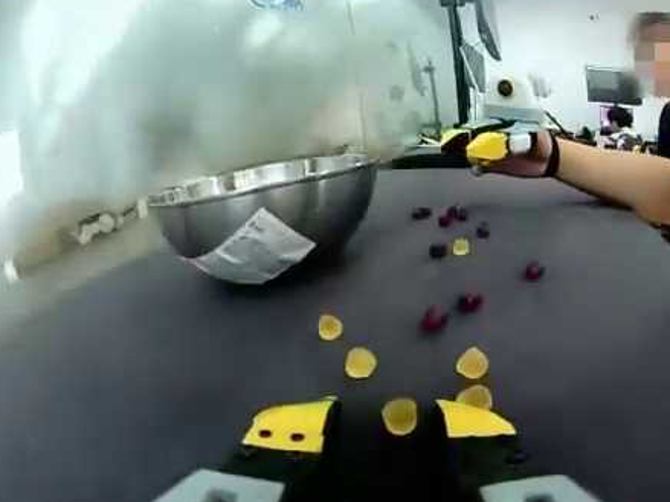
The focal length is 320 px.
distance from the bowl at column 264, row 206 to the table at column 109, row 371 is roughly 16.0 cm
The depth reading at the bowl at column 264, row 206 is 18.8 cm.
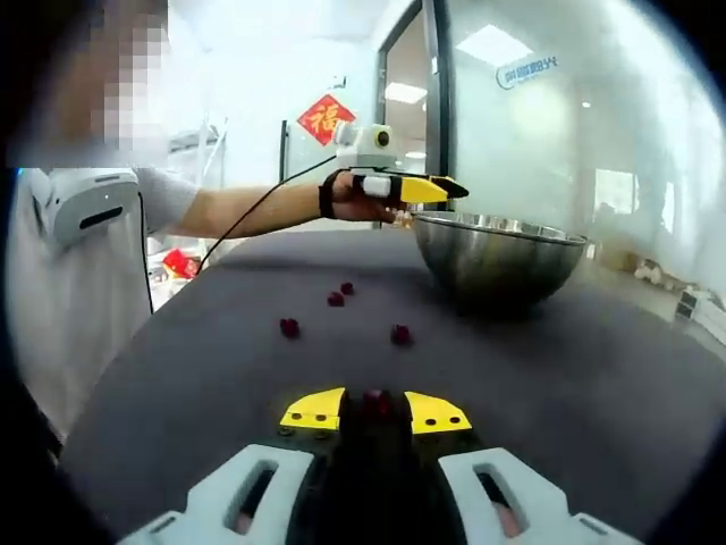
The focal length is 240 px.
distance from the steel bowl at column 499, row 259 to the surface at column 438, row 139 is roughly 84.5 cm
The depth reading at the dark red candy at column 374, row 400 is 11.1 cm.
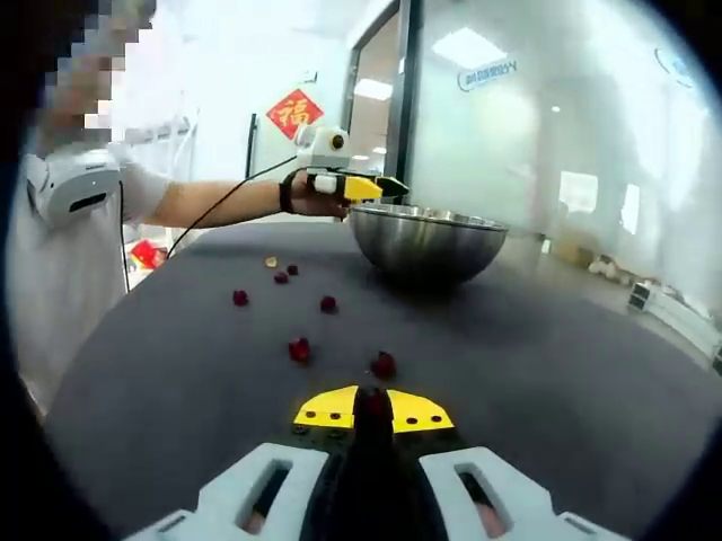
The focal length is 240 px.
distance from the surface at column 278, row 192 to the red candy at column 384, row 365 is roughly 34.3 cm
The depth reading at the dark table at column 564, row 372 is 13.1 cm.
